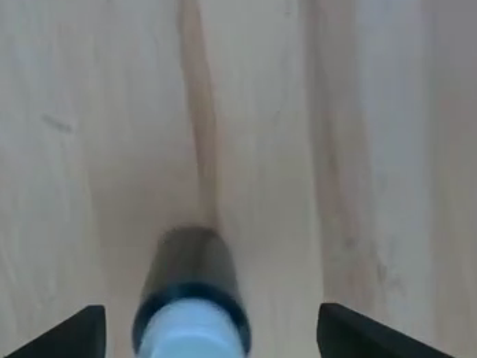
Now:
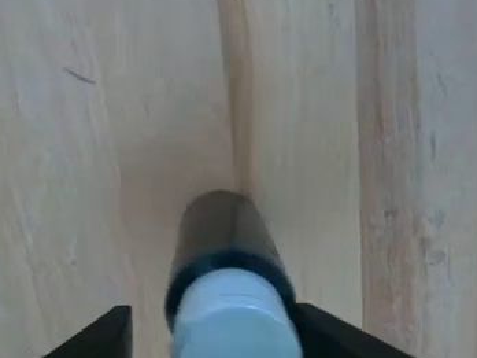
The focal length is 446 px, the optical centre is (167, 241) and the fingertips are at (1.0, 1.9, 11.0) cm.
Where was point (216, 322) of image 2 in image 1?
[174, 349]
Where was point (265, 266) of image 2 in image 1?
[224, 297]
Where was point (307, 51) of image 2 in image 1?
[263, 100]
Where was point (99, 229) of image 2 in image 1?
[76, 264]
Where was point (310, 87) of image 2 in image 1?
[268, 132]
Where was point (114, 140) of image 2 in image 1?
[89, 182]
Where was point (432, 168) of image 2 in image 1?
[383, 203]
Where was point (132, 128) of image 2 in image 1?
[106, 171]
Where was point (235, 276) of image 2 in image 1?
[196, 305]
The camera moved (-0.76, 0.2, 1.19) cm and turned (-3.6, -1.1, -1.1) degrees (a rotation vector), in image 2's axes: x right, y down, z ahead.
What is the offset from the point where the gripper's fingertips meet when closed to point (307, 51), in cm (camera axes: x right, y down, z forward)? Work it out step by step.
Match in image 1: (263, 100)
Lens distortion: small
With the camera's turn undone = (263, 100) rotated by (3.6, 1.1, 1.1) degrees = (277, 70)
Disparity in x = 277 − 307 = -30 px
Pixels from centre = 277 − 167 = 110 px
Depth = (focal length × move right − pixels from centre × move ahead) / disparity = (446 × (-0.76) − 110 × 1.19) / (-30) = (-338.96 − 130.9) / (-30) = -469.86 / (-30) = 15.7 cm
Right of the camera = (x − centre x) × depth / focal length = (307 − 167) × 15.7 / 446 = 4.9 cm
Down from the camera = (y − centre y) × depth / focal length = (51 − 241) × 15.7 / 446 = -6.7 cm
Offset = (right, down, depth) − fingertips = (4.9, -6.7, 15.7) − (1.0, 1.9, 11.0) = (3.9, -8.6, 4.7) cm
If I closed now, would that point be between the fingertips? no
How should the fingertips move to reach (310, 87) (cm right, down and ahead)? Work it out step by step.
Match in image 1: (268, 132)
Lens distortion: small
With the camera's turn undone = (268, 132) rotated by (3.6, 1.1, 1.1) degrees = (281, 103)
Disparity in x = 281 − 310 = -29 px
Pixels from centre = 281 − 167 = 114 px
Depth = (focal length × move right − pixels from centre × move ahead) / disparity = (446 × (-0.76) − 114 × 1.19) / (-29) = (-338.96 − 135.66) / (-29) = -474.62 / (-29) = 16.4 cm
Right of the camera = (x − centre x) × depth / focal length = (310 − 167) × 16.4 / 446 = 5.3 cm
Down from the camera = (y − centre y) × depth / focal length = (87 − 241) × 16.4 / 446 = -5.7 cm
Offset = (right, down, depth) − fingertips = (5.3, -5.7, 16.4) − (1.0, 1.9, 11.0) = (4.3, -7.6, 5.4) cm
If I closed now, would that point be between the fingertips? no
